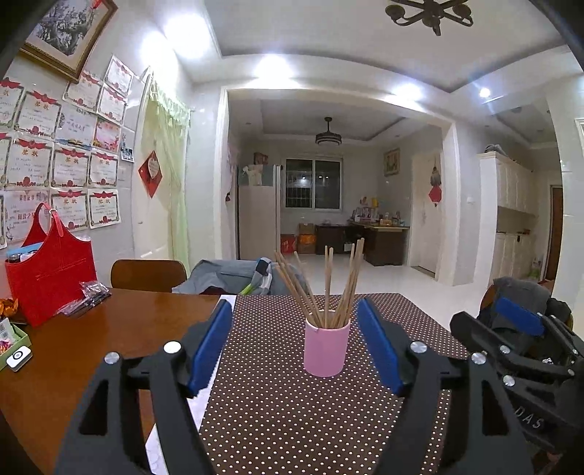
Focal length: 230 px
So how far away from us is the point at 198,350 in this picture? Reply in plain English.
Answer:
Looks like 0.08 meters.
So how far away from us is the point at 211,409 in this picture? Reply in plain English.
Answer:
Looks like 0.26 meters.
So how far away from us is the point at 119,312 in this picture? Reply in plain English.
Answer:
Looks like 0.51 meters.
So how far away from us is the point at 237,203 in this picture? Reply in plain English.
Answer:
Looks like 3.59 meters.
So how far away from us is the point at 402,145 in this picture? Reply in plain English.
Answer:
Looks like 3.67 meters.
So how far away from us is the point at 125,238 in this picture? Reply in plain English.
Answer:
Looks like 1.11 meters.
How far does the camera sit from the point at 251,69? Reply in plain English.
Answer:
It's roughly 1.79 meters from the lens.
